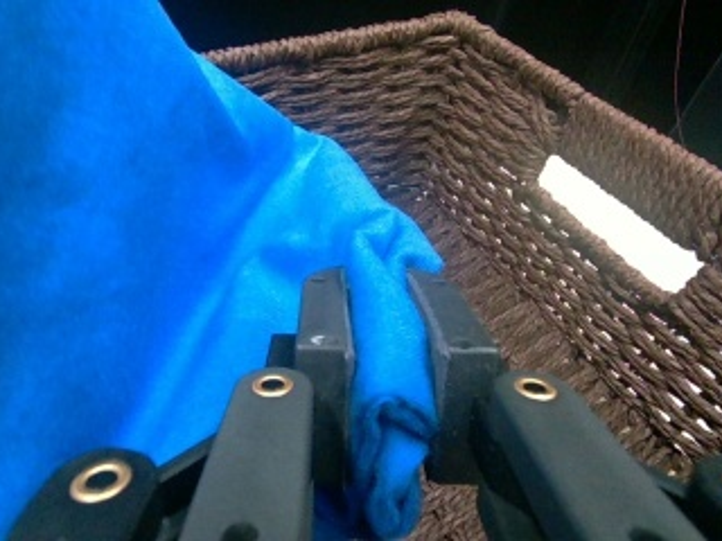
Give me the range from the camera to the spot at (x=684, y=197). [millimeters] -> 189
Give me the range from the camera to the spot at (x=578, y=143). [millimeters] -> 221
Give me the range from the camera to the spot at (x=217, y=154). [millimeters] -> 121
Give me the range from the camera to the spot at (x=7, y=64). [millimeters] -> 81
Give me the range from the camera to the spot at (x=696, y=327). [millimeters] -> 201
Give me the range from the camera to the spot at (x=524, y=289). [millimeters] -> 283
